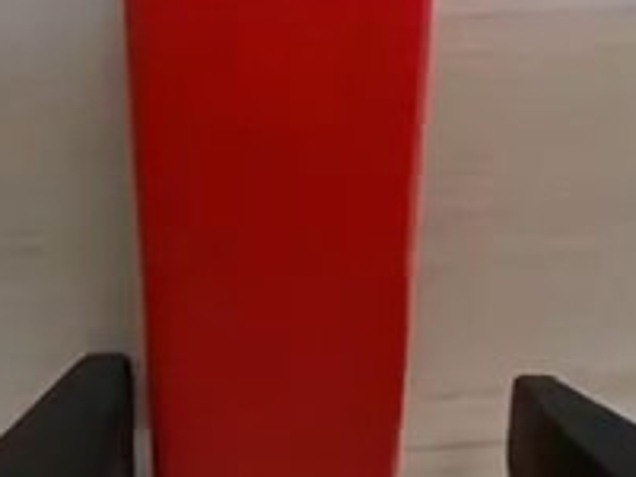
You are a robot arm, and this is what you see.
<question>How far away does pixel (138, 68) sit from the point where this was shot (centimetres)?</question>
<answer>roughly 8.5 cm</answer>
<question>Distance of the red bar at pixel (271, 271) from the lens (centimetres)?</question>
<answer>roughly 9.4 cm</answer>
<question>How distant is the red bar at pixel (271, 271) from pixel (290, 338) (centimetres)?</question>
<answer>roughly 0.8 cm</answer>
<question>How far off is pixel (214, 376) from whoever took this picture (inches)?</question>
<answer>roughly 3.9 in</answer>
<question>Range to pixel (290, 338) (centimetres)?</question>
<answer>roughly 9.8 cm</answer>
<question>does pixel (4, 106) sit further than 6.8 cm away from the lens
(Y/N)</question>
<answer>Y</answer>
